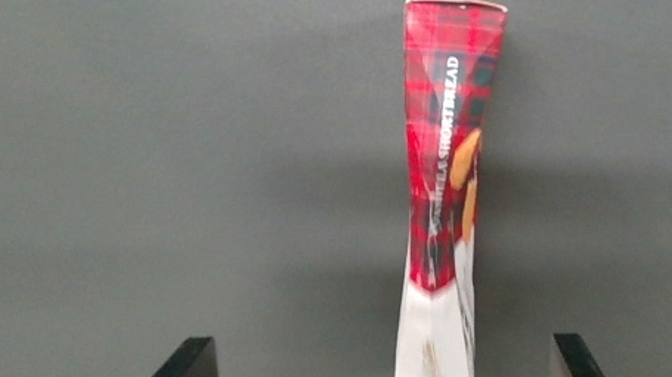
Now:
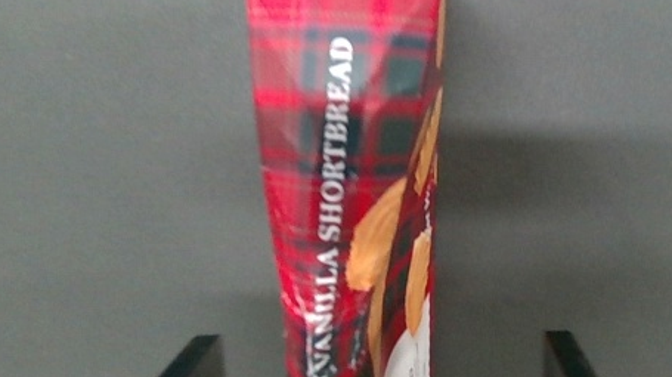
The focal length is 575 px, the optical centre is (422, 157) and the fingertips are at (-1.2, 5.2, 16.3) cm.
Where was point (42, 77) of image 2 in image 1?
[225, 77]
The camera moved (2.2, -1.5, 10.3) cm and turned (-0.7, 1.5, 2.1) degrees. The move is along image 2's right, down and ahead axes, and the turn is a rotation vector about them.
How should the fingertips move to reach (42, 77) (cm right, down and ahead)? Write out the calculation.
Match in image 1: (225, 77)
Lens distortion: small
Without the rotation = (225, 77) rotated by (0.7, -1.5, -2.1) degrees = (205, 77)
Parallax in x = 205 - 42 = 163 px
Pixels from centre = 205 - 422 = -217 px
Depth = (focal length × move right - pixels from centre × move ahead) / parallax = (575 × 2.2 - (-217) × 10.3) / 163 = (1265 - (-2235.1)) / 163 = 3500.1 / 163 = 21.5 cm
Right of the camera ≈ -14.4 cm
Down from the camera ≈ -3.0 cm
Offset = (right, down, depth) - fingertips = (-14.4, -3.0, 21.5) - (-1.2, 5.2, 16.3) = (-13.2, -8.2, 5.2) cm
Between the fingers? no
